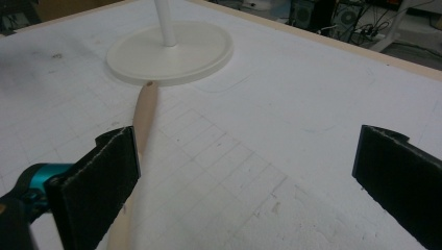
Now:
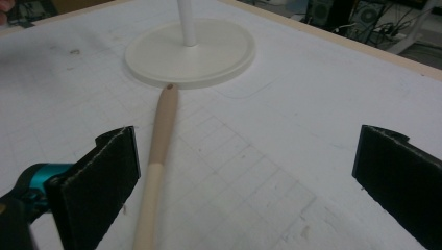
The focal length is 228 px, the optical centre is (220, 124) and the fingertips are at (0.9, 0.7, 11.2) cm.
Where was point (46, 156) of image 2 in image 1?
[27, 153]
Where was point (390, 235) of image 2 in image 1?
[354, 207]
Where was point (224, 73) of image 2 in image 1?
[202, 69]
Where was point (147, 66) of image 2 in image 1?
[128, 66]
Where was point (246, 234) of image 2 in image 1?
[220, 213]
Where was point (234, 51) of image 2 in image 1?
[212, 49]
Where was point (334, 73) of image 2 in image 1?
[307, 67]
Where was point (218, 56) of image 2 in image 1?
[196, 55]
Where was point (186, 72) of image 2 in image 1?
[165, 70]
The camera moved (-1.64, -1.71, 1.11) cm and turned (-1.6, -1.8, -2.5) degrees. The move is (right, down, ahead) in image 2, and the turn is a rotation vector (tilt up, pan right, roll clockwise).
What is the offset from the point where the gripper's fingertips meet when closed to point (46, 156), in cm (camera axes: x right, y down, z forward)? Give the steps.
Same point in image 1: (27, 153)
Lens distortion: small
Without the rotation = (27, 153) rotated by (1.6, 1.8, 2.5) degrees = (39, 138)
Shift in y = 138 - 156 = -18 px
Pixels from centre = 138 - 124 = 14 px
Depth = (focal length * move down - pixels from centre * move ahead) / shift = (228 * (-1.71) - 14 * 1.11) / (-18) = (-389.88 - 15.54) / (-18) = -405.42 / (-18) = 22.5 cm
Right of the camera: about -17.4 cm
Down from the camera: about 3.2 cm
From the fingertips = (right, down, depth) - fingertips = (-17.4, 3.2, 22.5) - (0.9, 0.7, 11.2) = (-18.3, 2.5, 11.3) cm
If I closed now, would that point be between the fingertips? no
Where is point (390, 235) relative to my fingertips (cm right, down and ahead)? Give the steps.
Same point in image 1: (354, 207)
Lens distortion: small
Without the rotation = (354, 207) rotated by (1.6, 1.8, 2.5) degrees = (359, 207)
Shift in x = 359 - 390 = -31 px
Pixels from centre = 359 - 220 = 139 px
Depth = (focal length * move right - pixels from centre * move ahead) / shift = (228 * (-1.64) - 139 * 1.11) / (-31) = (-373.92 - 154.29) / (-31) = -528.21 / (-31) = 17.0 cm
Right of the camera: about 12.8 cm
Down from the camera: about 8.4 cm
From the fingertips = (right, down, depth) - fingertips = (12.8, 8.4, 17.0) - (0.9, 0.7, 11.2) = (11.9, 7.7, 5.8) cm
If I closed now, would that point be between the fingertips? no
